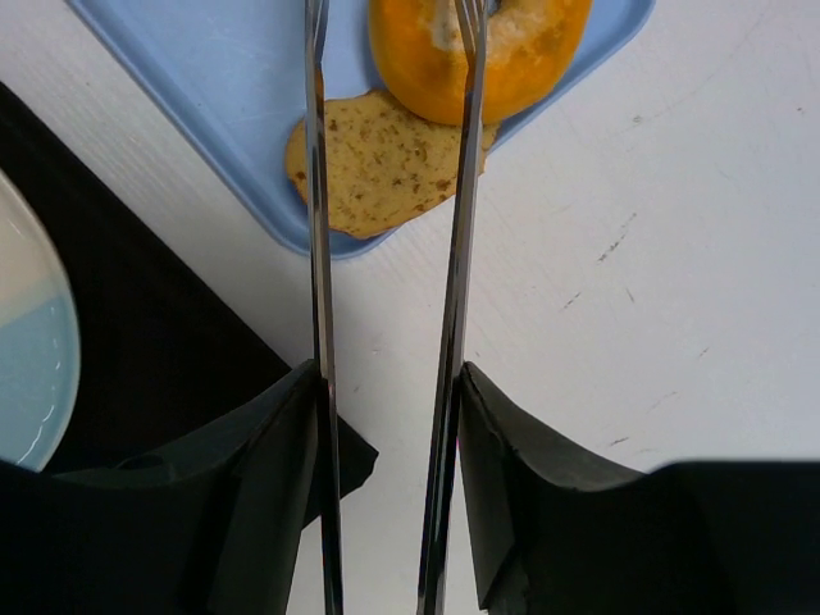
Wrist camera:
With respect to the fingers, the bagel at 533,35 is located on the right.
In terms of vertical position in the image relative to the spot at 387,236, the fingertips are further down.
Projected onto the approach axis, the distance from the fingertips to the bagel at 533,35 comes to 0.122 metres.
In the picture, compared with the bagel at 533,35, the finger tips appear lower.
